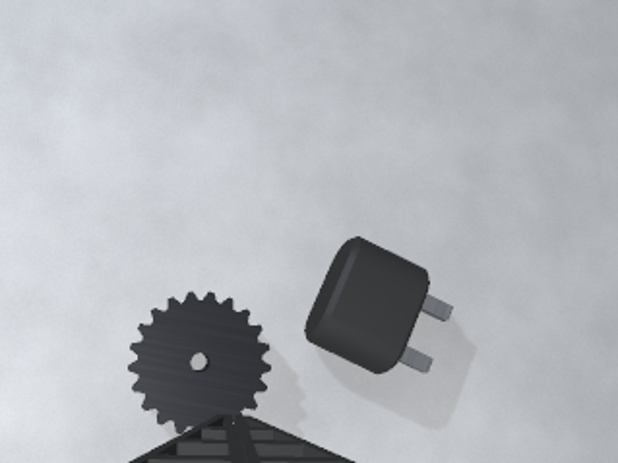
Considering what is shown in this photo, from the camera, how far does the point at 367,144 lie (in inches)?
9.22

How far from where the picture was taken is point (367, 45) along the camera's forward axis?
244 millimetres

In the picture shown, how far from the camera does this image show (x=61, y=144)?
0.20m

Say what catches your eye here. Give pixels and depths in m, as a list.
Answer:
- charger [372,308]: 0.192 m
- gear [173,361]: 0.176 m

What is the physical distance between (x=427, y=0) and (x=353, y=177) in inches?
3.62

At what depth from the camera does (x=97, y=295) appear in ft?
0.62

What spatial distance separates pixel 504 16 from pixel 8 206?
235mm

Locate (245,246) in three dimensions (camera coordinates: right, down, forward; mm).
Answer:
(-27, 6, 209)

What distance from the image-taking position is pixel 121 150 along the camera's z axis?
0.20 metres

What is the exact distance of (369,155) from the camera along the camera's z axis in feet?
0.77

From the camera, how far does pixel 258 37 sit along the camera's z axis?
0.23 metres

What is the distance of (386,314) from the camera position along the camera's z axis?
7.61 inches

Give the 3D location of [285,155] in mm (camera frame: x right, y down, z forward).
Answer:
(-11, -31, 223)
